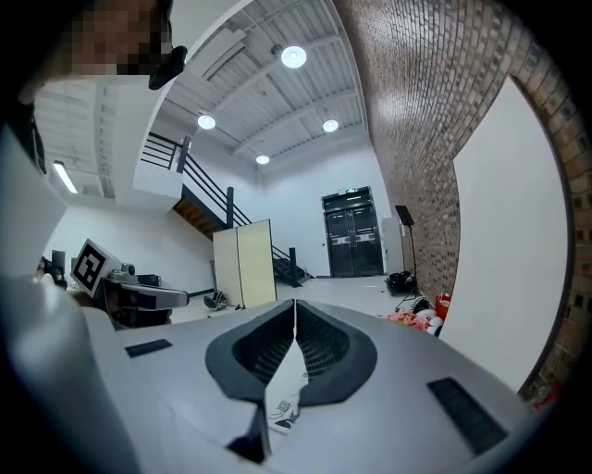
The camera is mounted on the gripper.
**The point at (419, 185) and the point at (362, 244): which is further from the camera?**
the point at (362, 244)

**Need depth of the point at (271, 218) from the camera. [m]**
about 6.50 m

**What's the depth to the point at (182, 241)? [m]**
about 3.50 m

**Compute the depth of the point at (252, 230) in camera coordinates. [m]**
about 2.71 m

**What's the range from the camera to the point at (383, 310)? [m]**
about 1.96 m

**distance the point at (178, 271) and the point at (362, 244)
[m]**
about 6.03 m

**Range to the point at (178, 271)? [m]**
about 3.21 m

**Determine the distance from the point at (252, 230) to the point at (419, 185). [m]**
about 3.04 m

